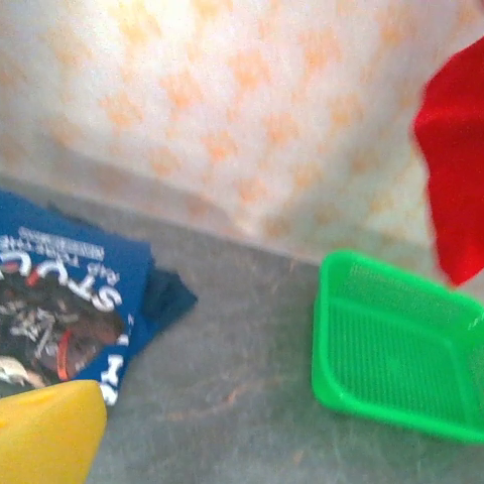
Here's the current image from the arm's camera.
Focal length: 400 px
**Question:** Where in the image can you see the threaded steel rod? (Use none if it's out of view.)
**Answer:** none

